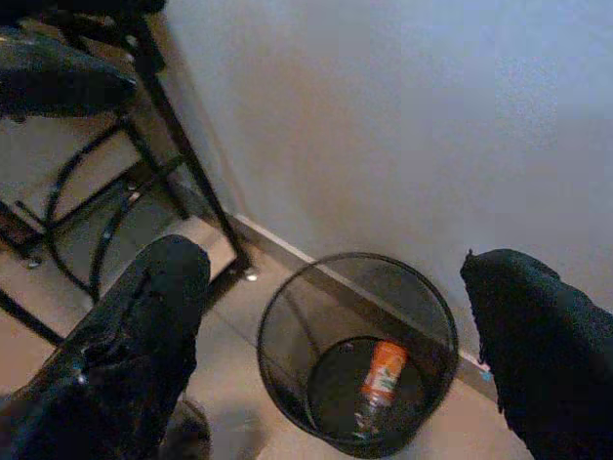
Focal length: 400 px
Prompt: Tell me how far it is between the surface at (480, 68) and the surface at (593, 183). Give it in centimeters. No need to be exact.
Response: 13

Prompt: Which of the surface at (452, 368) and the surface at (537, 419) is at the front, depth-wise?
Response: surface at (537, 419)

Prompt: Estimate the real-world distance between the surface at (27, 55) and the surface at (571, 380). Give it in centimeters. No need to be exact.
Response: 17

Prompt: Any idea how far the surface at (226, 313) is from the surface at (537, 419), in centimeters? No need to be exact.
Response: 81

